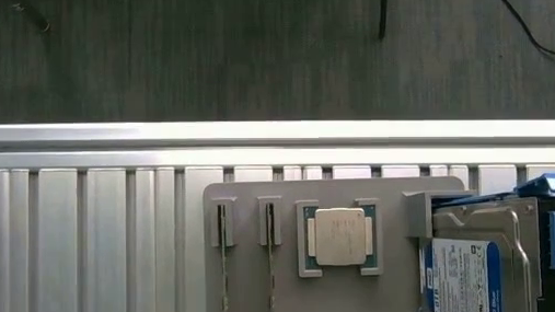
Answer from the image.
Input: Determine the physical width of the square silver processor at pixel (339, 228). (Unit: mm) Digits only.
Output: 38
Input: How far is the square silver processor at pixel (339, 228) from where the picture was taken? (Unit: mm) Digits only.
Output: 327
